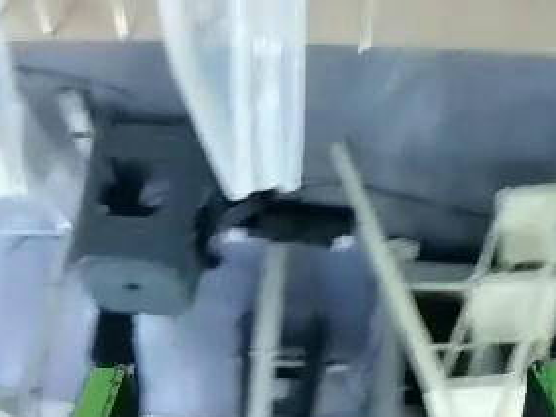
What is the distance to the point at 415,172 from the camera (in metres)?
1.869

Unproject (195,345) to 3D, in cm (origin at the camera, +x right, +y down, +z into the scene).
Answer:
(-33.5, 55.2, 283.8)

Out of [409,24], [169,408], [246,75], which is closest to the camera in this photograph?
[246,75]

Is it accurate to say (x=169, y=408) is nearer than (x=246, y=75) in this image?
No

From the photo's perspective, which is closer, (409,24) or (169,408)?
(409,24)

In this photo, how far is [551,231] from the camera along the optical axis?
1.629 meters

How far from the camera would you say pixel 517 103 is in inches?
63.50

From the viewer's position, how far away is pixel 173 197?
71.37 inches

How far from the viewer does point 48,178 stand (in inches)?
80.27

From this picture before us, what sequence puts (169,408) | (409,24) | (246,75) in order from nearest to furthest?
(246,75) < (409,24) < (169,408)

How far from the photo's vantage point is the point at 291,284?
248.1cm

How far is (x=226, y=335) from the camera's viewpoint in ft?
9.038

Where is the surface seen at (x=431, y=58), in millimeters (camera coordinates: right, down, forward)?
(341, -335, 1543)

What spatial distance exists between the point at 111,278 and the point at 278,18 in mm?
1584

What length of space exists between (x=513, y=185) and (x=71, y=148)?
4.076ft

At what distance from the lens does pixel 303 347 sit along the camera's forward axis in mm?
2689

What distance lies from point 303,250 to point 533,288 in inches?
38.10

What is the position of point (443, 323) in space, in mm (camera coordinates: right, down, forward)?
(472, 333, 1998)

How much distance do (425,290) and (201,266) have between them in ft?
2.094

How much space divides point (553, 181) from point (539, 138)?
18.7cm

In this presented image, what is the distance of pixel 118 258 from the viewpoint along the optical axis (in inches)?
66.30

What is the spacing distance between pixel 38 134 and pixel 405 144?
1.026 metres
